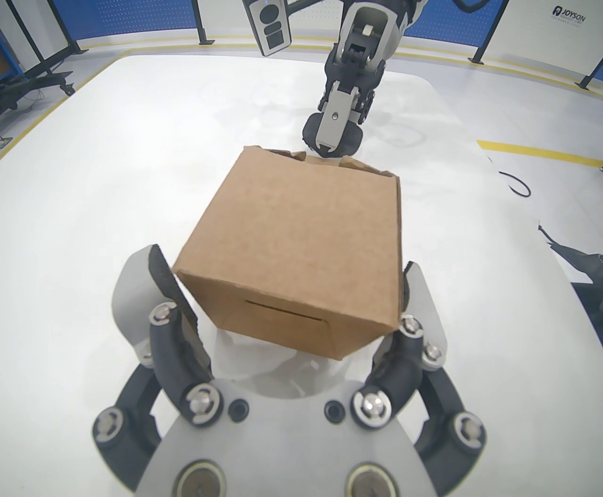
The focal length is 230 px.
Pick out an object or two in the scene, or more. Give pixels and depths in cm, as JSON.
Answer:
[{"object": "carton", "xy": [301, 236], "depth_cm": 9.3}]

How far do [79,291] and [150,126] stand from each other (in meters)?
0.220

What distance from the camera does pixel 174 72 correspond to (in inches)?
14.29

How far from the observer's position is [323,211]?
10.1 centimetres

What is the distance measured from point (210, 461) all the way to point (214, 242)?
0.222 feet

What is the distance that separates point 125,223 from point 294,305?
0.603ft

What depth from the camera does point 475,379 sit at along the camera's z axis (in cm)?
13.5

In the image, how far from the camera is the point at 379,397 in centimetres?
5.7

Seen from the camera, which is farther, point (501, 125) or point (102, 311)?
point (501, 125)

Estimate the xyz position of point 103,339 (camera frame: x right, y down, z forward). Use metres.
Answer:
(-0.118, 0.055, 0.137)

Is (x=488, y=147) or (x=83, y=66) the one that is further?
(x=83, y=66)

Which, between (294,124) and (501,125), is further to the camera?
(501,125)

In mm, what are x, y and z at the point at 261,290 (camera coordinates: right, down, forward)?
(-10, 14, 81)

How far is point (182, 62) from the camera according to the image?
1.268 ft

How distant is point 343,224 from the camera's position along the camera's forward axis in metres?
0.097

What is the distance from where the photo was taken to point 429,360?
0.078m

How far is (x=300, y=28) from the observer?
2177 millimetres

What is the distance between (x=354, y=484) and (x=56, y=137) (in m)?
0.417
